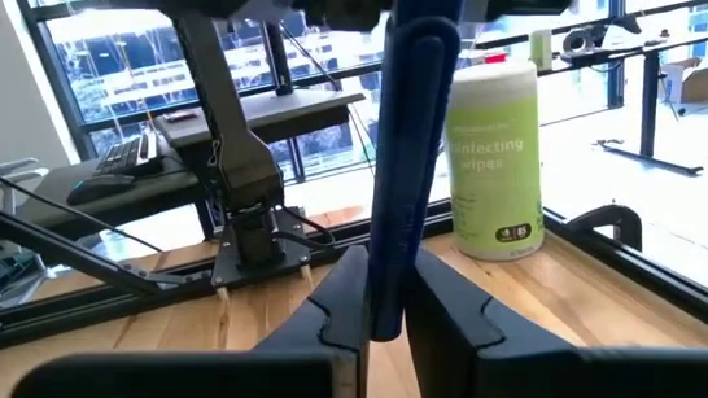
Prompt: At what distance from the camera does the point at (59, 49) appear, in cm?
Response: The point at (59, 49) is at a depth of 293.1 cm.

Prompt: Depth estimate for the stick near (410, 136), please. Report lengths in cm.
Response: From the viewpoint of this photo, the stick near (410, 136) is 6.9 cm away.

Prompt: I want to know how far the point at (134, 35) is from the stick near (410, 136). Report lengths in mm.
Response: The estimated distance from the stick near (410, 136) to the point at (134, 35) is 3565 mm.

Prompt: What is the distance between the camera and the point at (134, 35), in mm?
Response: The camera sees the point at (134, 35) at a depth of 3018 mm.

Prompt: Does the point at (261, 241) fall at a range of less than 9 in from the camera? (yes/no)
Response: no

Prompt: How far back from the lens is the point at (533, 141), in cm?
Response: From where the picture was taken, the point at (533, 141) is about 44.4 cm away.

